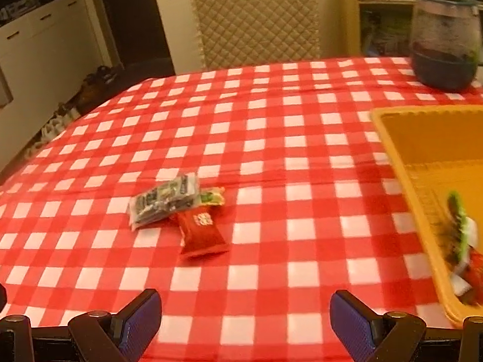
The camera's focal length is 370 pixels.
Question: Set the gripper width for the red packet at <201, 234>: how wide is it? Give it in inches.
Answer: Around 1.5 in

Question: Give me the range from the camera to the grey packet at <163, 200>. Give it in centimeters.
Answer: Around 39.3 cm

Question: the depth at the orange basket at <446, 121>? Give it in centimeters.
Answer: Around 38.5 cm

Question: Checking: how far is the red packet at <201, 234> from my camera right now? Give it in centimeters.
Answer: Around 36.4 cm

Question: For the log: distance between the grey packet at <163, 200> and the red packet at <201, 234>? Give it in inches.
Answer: Around 2.5 in

